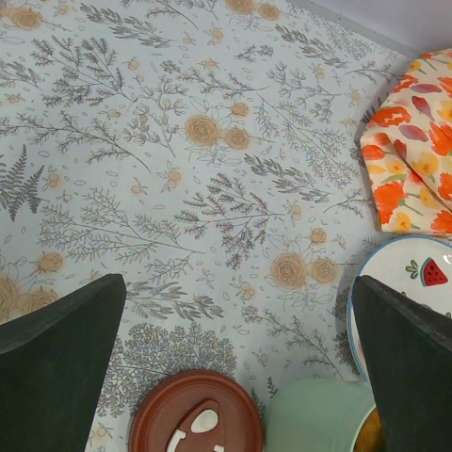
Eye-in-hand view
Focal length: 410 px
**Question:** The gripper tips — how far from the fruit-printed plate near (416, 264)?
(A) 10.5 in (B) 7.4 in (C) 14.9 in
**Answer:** (C)

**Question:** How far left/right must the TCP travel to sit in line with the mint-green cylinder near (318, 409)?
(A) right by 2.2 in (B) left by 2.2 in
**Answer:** (A)

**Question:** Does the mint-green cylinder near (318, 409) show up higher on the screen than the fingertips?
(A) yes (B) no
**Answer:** (B)

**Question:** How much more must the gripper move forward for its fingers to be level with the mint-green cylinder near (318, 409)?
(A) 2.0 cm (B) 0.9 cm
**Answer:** (B)

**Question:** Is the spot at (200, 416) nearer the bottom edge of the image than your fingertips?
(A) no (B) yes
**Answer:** (B)

